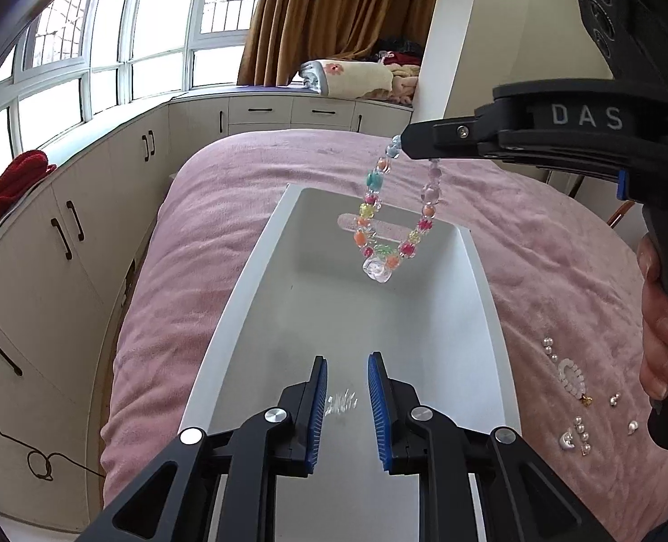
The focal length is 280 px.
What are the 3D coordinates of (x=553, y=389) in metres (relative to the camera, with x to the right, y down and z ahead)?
(0.268, 0.139, 0.235)

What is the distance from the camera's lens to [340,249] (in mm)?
295

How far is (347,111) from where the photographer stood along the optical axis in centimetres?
141.2

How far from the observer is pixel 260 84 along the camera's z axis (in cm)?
153.0

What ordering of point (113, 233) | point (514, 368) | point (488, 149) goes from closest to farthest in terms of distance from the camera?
point (488, 149), point (514, 368), point (113, 233)

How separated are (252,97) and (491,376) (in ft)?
5.26

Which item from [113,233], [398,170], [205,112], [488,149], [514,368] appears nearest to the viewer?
[488,149]

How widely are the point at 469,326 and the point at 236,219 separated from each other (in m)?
0.31

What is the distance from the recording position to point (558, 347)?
286 millimetres

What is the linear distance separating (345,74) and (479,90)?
733 mm

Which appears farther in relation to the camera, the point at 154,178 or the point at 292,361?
the point at 154,178

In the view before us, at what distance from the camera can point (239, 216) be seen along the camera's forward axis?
36.5 cm

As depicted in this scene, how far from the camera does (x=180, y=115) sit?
1.19 metres

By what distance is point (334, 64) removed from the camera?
1222 millimetres

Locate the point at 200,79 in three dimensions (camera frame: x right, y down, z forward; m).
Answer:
(-1.004, -1.460, 1.527)

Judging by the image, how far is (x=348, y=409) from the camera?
20.9 cm

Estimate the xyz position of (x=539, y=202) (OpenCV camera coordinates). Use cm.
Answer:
(49.8, -18.0, 52.5)

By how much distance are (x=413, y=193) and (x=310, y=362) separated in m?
0.40

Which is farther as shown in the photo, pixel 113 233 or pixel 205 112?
pixel 205 112

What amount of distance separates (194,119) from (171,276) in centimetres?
141.3

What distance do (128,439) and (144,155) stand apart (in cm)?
125.0

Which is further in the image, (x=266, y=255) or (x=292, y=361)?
(x=292, y=361)

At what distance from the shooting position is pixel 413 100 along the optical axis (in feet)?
4.75
